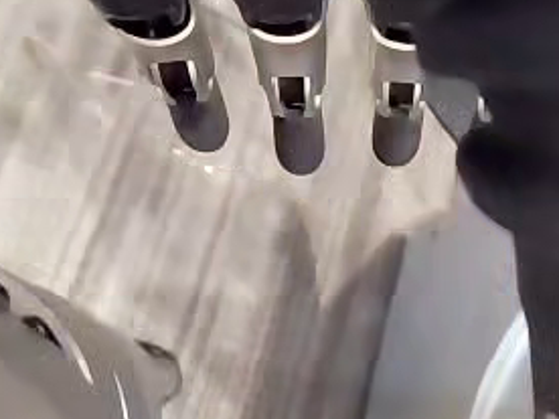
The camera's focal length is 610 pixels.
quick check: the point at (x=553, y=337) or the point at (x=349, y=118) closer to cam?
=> The point at (x=553, y=337).
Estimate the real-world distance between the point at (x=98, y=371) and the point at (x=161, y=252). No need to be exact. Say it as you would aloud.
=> Seventeen inches.
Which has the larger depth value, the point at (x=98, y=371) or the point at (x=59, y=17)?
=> The point at (x=59, y=17).
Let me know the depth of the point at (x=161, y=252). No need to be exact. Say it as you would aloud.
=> Twenty-four inches.
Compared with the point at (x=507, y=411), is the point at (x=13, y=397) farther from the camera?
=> Nope.
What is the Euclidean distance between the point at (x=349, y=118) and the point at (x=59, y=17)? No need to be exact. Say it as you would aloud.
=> Thirteen inches.
